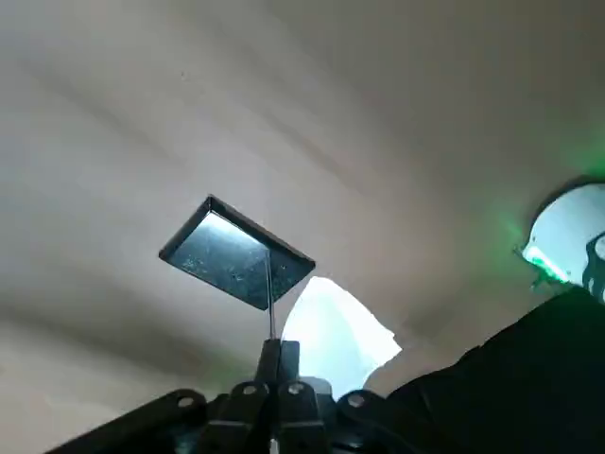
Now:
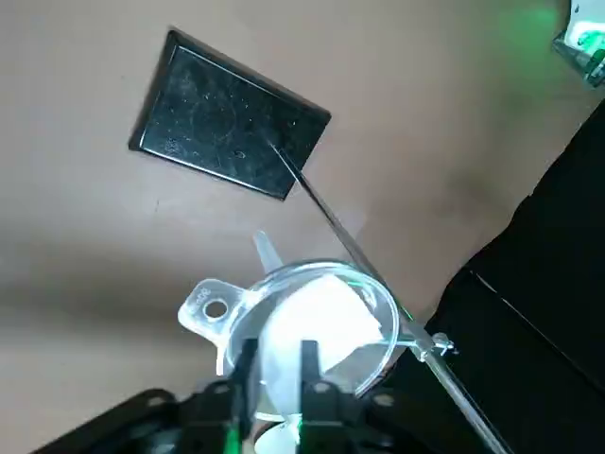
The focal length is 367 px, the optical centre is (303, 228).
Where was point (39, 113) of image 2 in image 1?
[104, 225]
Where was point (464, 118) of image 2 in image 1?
[429, 284]
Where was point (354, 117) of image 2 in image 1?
[335, 268]
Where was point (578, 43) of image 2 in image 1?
[532, 259]
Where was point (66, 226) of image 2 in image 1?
[98, 291]
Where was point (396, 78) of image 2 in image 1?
[375, 250]
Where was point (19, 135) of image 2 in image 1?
[87, 235]
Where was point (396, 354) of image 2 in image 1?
hidden
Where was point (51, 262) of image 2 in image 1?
[80, 309]
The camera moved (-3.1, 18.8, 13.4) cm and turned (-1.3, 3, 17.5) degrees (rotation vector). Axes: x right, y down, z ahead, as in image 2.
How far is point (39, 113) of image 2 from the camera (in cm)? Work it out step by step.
In image 1: (104, 225)
Lens distortion: small
With the camera's turn undone = (104, 225) rotated by (1.3, -3, -17.5) degrees = (86, 281)
Shift in y = 281 - 113 = 168 px
Pixels from centre = 281 - 228 = 53 px
Depth = (focal length · move down - pixels from centre · move ahead) / shift = (367 · 18.8 - 53 · 13.4) / 168 = (6899.6 - 710.2) / 168 = 6189.4 / 168 = 36.8 cm
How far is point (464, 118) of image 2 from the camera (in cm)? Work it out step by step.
In image 1: (429, 284)
Lens distortion: small
With the camera's turn undone = (429, 284) rotated by (1.3, -3, -17.5) degrees = (417, 238)
Shift in y = 238 - 118 = 120 px
Pixels from centre = 238 - 228 = 10 px
Depth = (focal length · move down - pixels from centre · move ahead) / shift = (367 · 18.8 - 10 · 13.4) / 120 = (6899.6 - 134) / 120 = 6765.6 / 120 = 56.4 cm
